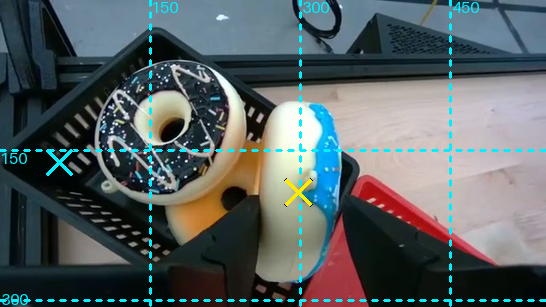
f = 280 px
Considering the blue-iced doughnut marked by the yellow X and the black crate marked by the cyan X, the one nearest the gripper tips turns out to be the blue-iced doughnut.
